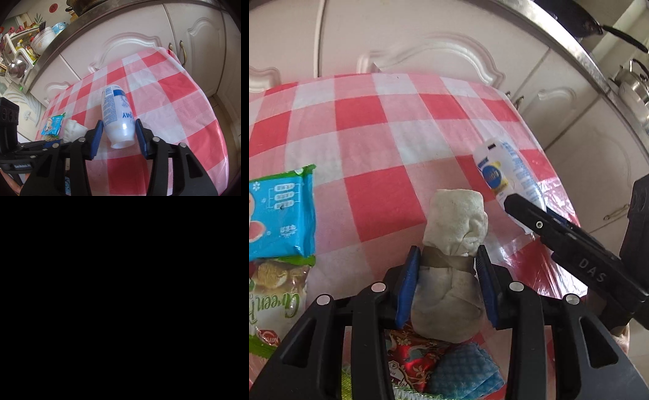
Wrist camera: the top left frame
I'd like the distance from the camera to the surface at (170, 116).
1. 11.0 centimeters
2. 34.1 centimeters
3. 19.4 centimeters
1. 11.0 centimeters
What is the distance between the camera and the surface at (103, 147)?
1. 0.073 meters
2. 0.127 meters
2. 0.127 meters
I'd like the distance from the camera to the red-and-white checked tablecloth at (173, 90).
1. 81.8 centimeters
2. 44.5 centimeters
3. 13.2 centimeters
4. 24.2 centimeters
3. 13.2 centimeters
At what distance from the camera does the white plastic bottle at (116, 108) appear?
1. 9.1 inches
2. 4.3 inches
2. 4.3 inches
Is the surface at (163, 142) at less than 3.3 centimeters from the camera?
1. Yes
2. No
2. No
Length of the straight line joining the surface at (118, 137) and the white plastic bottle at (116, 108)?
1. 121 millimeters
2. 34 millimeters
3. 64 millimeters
2. 34 millimeters
